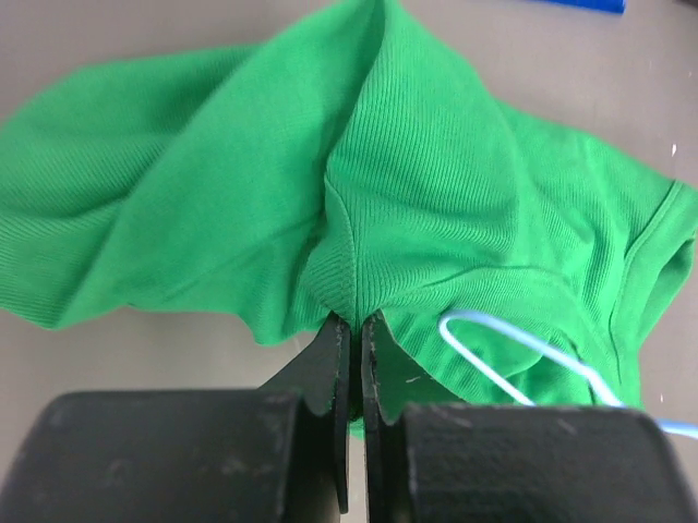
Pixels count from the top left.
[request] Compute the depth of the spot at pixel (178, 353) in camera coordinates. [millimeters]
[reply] Maybe 204 millimeters.
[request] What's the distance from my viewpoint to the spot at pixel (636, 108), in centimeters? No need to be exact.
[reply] Roughly 28 centimeters.
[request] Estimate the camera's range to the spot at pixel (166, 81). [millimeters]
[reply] I'd say 176 millimeters.
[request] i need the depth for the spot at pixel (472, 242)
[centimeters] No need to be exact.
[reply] 17 centimeters, roughly.
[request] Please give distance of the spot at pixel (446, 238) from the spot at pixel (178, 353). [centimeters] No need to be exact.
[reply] They're about 14 centimeters apart.
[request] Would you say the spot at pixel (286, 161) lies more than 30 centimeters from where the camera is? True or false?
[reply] false
